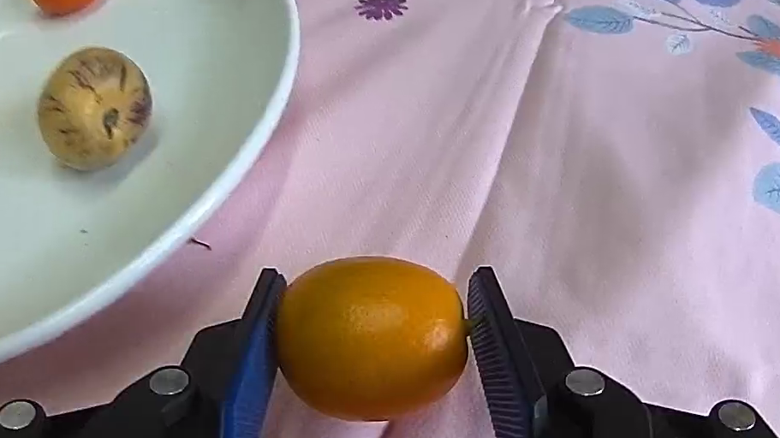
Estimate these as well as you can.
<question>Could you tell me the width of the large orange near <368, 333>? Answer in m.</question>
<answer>approx. 0.039 meters</answer>
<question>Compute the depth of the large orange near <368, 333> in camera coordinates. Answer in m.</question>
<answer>approx. 0.097 meters</answer>
